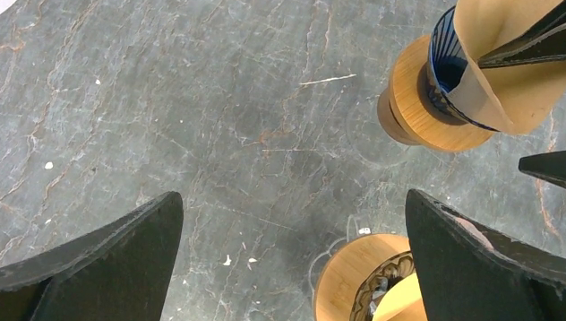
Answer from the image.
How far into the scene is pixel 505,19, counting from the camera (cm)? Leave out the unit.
25.3
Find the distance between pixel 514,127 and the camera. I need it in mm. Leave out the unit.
237
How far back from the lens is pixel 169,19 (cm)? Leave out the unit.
43.6
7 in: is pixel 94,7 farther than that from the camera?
yes
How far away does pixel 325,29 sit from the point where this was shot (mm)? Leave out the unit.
460
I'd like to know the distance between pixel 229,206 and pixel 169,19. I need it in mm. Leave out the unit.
221
